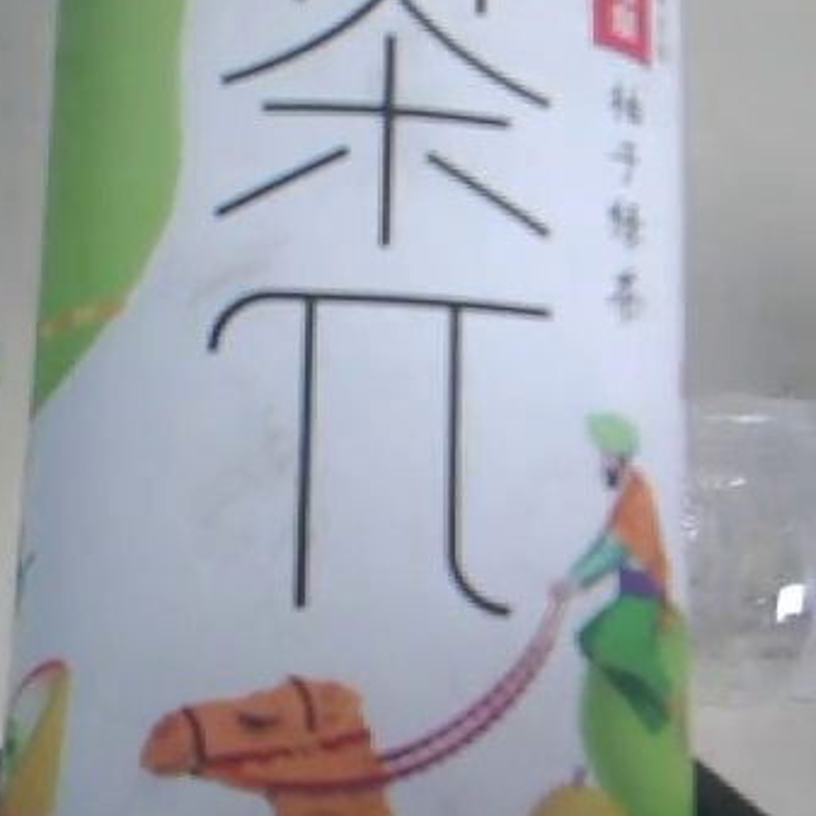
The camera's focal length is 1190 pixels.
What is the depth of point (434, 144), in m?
0.094
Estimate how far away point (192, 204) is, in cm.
9.4
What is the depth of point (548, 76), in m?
0.098
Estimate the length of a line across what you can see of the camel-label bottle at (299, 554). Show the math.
Actual size ≈ 5.3 cm
Endpoints: (25, 554), (681, 554)
Apparent size = 681 - 25 = 656 px
